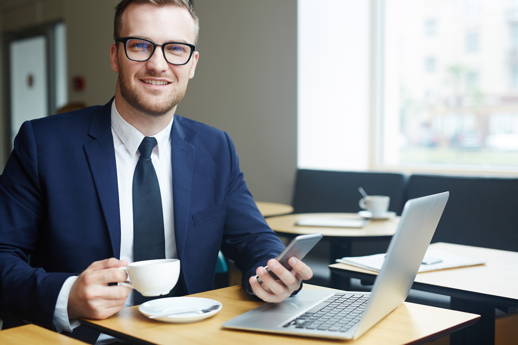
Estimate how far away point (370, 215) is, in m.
2.48
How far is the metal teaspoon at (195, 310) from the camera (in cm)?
92.8
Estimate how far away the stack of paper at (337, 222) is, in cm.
229.9
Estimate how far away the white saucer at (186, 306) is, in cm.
93.9
